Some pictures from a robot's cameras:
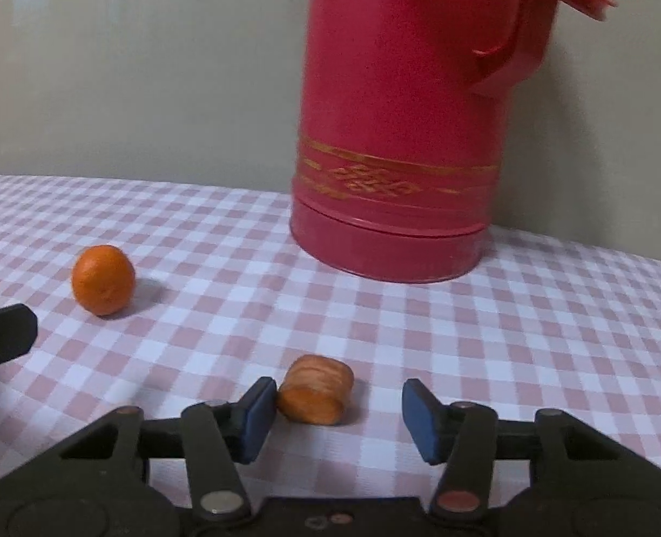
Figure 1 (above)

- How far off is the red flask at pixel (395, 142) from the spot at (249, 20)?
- 225 mm
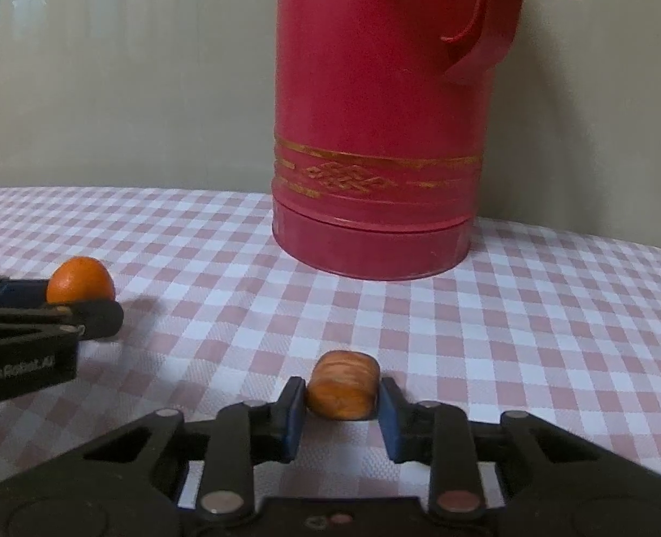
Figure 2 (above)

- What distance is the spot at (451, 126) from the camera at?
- 209 mm
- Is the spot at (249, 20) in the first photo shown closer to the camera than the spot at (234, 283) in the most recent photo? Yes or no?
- No
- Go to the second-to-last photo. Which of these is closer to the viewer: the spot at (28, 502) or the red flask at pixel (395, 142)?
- The spot at (28, 502)
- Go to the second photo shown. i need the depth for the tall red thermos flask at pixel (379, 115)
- 203 mm
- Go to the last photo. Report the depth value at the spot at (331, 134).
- 217 mm
